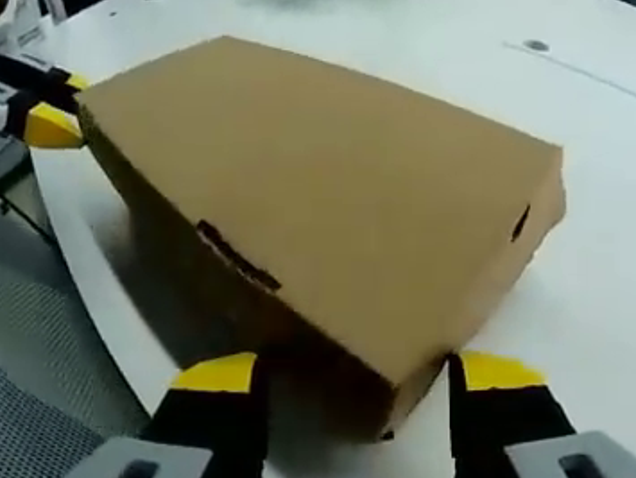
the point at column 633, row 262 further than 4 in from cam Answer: Yes
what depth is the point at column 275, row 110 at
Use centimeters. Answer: 17.4 cm
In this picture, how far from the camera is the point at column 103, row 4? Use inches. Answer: 44.7 in
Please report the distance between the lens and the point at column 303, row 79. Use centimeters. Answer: 19.4 cm
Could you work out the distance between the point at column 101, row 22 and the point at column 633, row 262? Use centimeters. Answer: 131.4 cm
